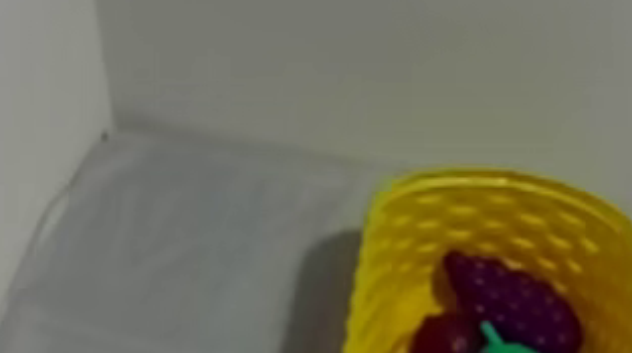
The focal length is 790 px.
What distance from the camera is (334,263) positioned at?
62.4 centimetres

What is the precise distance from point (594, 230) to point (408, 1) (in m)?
0.23

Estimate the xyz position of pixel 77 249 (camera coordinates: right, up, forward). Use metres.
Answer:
(-0.200, -0.059, 0.631)

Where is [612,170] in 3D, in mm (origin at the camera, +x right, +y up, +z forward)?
(257, 6, 646)

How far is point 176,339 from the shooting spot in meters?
0.57

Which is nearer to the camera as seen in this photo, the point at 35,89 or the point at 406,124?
the point at 35,89

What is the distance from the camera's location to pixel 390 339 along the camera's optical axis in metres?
0.53

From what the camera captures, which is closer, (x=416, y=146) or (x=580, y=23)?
(x=580, y=23)

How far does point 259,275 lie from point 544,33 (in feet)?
0.96

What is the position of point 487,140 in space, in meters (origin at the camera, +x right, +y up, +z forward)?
(0.147, 0.032, 0.662)

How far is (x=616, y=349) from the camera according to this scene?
19.42 inches

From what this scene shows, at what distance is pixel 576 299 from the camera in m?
0.55

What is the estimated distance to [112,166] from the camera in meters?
0.70

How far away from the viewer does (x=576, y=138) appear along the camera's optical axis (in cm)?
63.7

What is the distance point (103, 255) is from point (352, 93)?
250 millimetres

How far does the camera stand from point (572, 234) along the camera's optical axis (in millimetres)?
546

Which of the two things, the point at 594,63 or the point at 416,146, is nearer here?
the point at 594,63

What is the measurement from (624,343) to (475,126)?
0.24m

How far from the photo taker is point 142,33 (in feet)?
2.24

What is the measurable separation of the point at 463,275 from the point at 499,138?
15.2 centimetres

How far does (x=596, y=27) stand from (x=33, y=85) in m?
0.44
